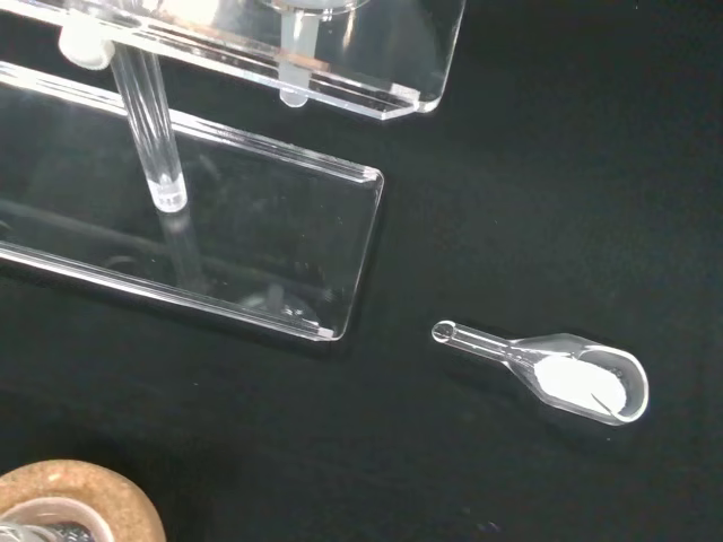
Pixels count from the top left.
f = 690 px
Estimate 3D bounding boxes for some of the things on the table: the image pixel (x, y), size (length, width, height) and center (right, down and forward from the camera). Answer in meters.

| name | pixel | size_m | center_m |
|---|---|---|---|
| glass weighing scoop | [574, 374] | [0.104, 0.031, 0.023] | [0.087, 0.045, 0.332] |

